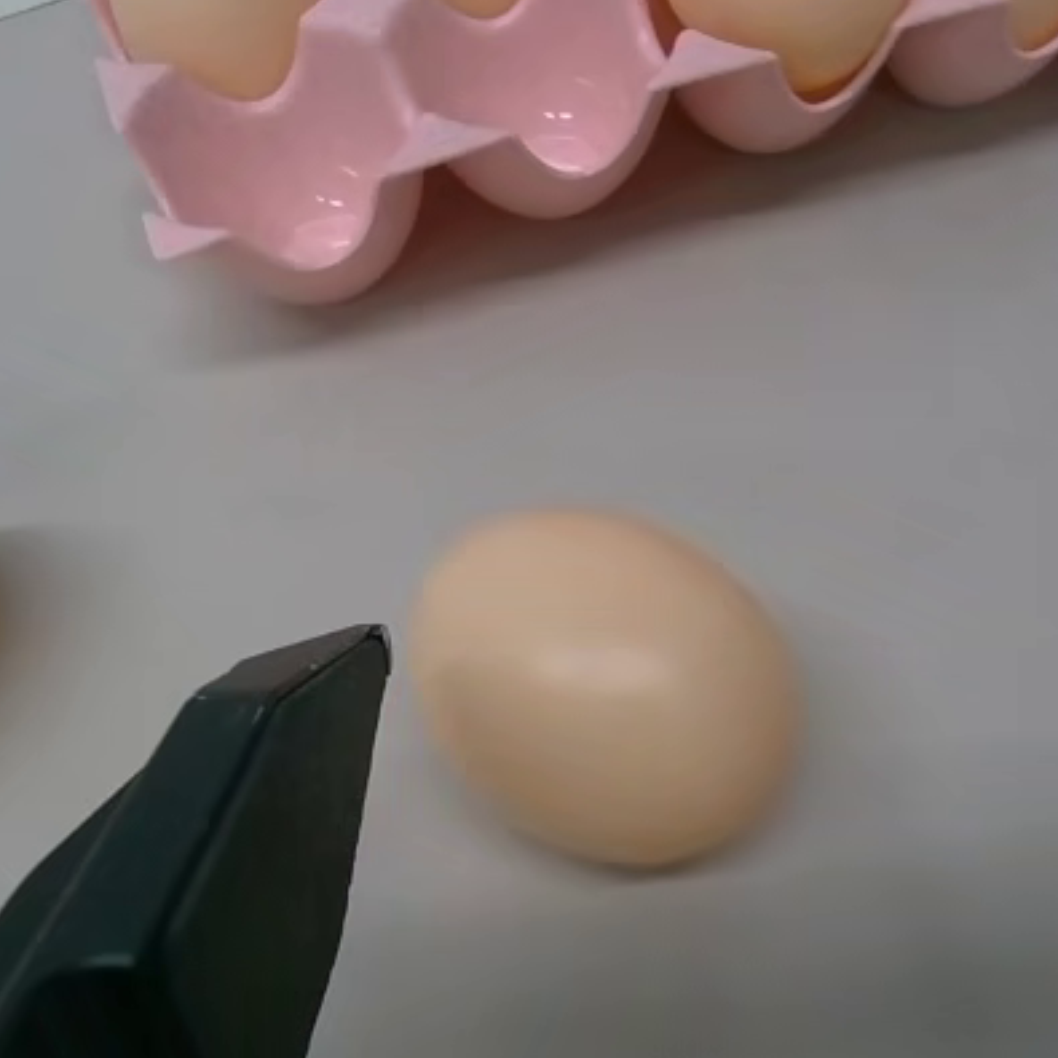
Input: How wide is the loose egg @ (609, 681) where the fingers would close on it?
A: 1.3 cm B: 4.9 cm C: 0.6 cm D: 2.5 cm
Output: B
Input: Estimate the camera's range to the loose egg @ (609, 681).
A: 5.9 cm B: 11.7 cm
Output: B
